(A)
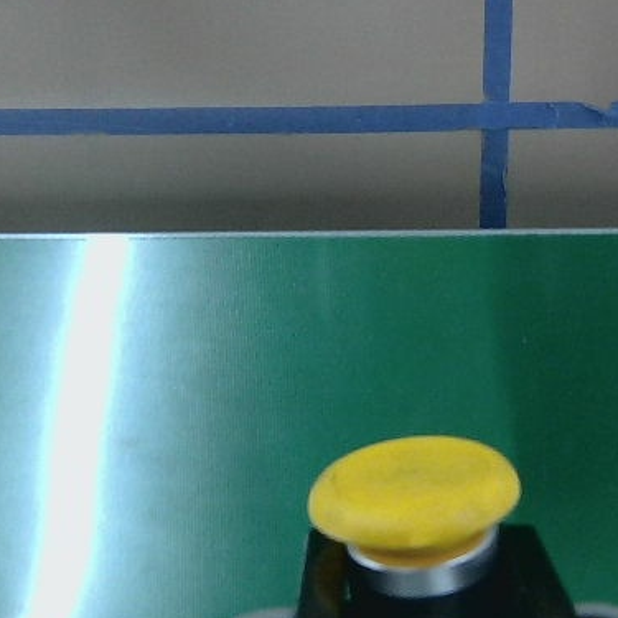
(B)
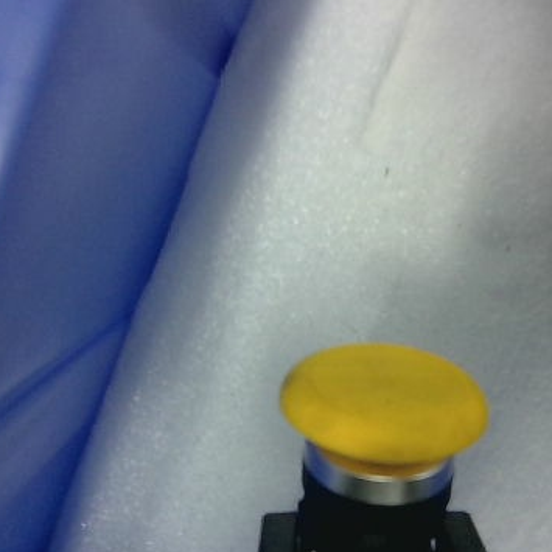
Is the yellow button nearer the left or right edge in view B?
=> right
